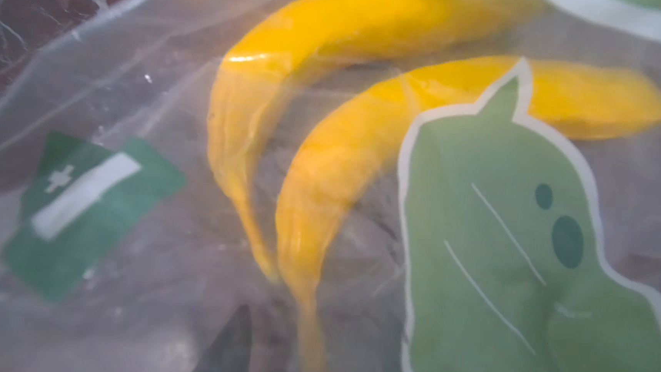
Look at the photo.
Prompt: Where's the yellow curved banana at (595,103) relative to the claw, left or right?
Response: Right for the yellow curved banana at (595,103).

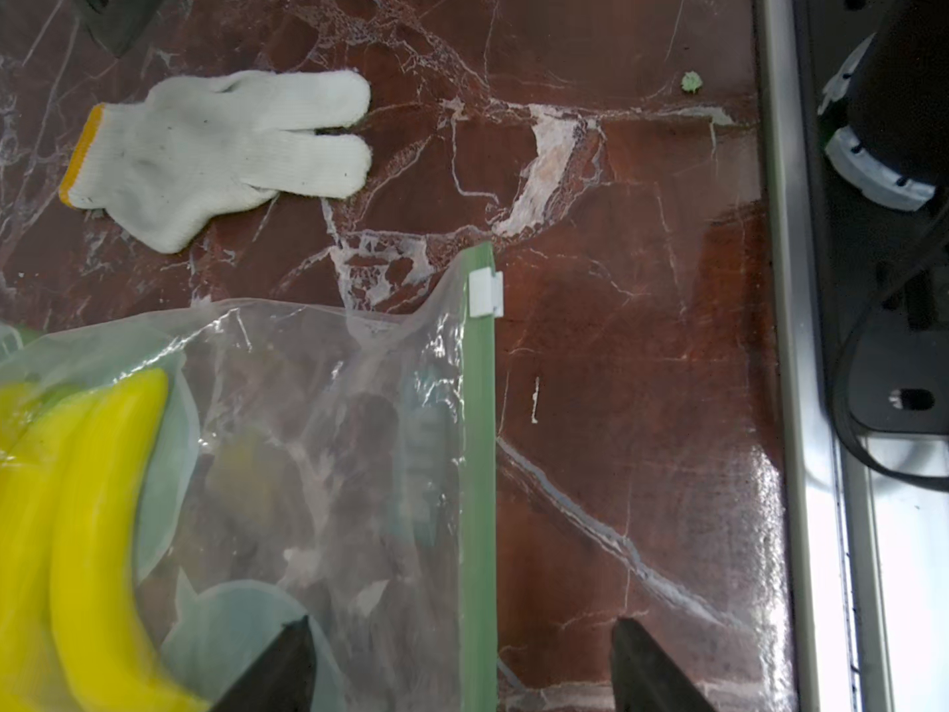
Prompt: Where's the white glove relative to the claw, left or right?
Response: Left for the white glove.

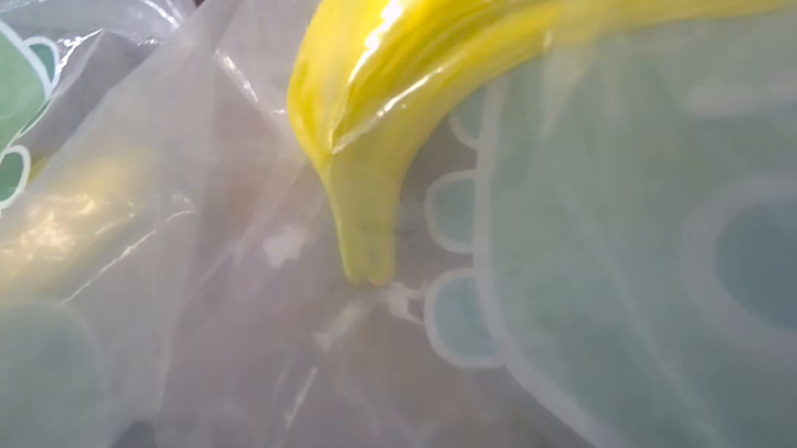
Prompt: Where's the banana relative to the claw, left or right?
Response: Right for the banana.

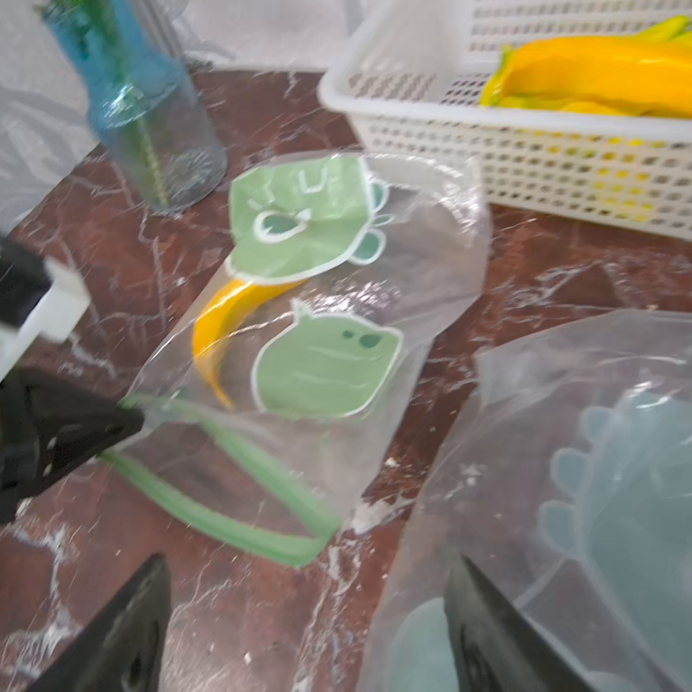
Prompt: Where's the bag at (330,267) relative to the claw, left or right?
Response: Right for the bag at (330,267).

